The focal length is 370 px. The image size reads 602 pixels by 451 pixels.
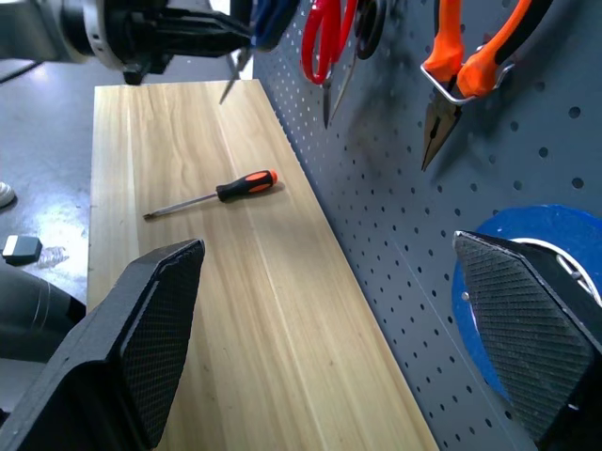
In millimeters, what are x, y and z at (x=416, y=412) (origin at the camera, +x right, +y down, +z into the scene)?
(108, 174, 339)

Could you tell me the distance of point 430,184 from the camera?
0.969 feet

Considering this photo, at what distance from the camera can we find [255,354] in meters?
0.356

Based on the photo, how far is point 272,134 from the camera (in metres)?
0.597

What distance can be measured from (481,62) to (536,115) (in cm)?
4.2

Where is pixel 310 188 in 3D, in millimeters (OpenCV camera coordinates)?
(18, -50, 524)

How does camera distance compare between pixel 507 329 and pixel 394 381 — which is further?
pixel 394 381

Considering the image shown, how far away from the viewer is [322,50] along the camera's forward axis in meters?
0.295

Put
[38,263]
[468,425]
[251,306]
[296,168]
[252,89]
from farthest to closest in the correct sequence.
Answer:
[38,263] > [252,89] > [296,168] > [251,306] > [468,425]

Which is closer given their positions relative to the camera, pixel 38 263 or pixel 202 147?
pixel 202 147

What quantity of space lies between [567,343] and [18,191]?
1598 millimetres

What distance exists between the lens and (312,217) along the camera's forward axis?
48.4cm

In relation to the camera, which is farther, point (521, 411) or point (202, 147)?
point (202, 147)

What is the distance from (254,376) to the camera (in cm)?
34.2

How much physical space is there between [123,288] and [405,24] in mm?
297

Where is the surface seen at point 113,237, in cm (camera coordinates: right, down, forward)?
(-21.3, 1.5, 42.6)

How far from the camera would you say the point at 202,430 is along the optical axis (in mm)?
307

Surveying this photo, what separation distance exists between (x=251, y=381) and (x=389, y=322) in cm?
16.4

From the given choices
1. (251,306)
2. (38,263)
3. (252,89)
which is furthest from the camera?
(38,263)

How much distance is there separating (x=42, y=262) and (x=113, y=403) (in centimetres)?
129.9

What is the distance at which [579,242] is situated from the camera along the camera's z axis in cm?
18.4

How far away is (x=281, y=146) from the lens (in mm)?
580

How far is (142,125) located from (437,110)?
1.557 ft
